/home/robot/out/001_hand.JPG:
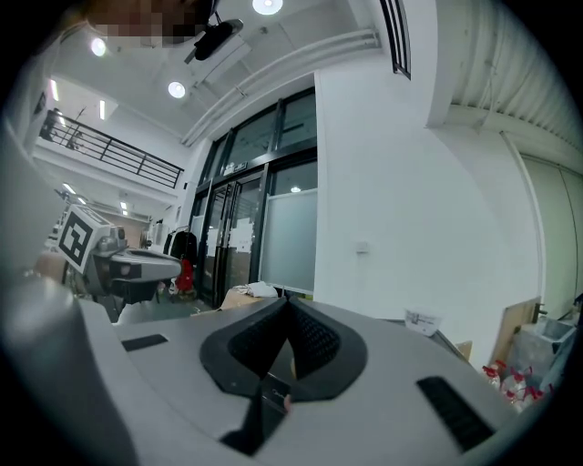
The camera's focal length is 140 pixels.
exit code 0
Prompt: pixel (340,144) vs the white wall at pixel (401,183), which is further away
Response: pixel (340,144)

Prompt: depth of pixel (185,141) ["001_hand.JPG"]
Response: approx. 384 centimeters

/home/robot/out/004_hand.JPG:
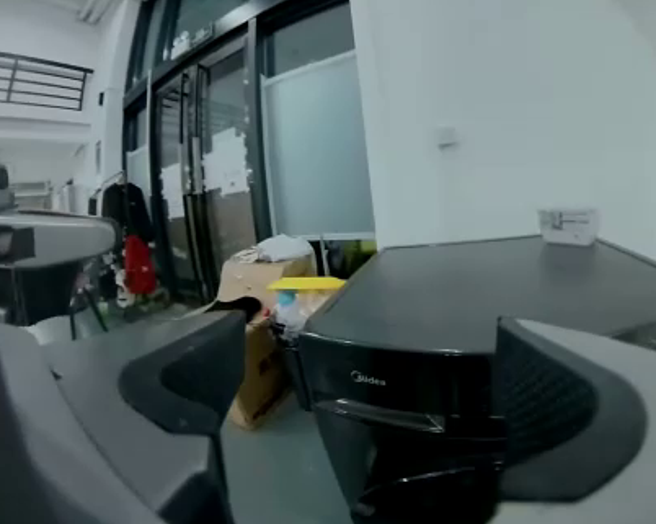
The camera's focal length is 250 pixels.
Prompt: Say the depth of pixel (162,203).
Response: approx. 251 centimeters

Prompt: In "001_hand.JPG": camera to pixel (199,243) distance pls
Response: approx. 264 centimeters

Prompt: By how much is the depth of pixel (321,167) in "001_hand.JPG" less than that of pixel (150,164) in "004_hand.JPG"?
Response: 109 centimeters

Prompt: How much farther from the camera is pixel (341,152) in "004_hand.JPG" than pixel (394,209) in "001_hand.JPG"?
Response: 57 centimeters

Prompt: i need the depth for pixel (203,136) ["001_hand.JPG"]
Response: approx. 366 centimeters

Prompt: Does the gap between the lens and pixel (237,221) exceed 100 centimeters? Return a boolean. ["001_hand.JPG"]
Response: true

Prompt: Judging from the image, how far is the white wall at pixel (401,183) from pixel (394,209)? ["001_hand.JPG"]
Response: approx. 24 centimeters

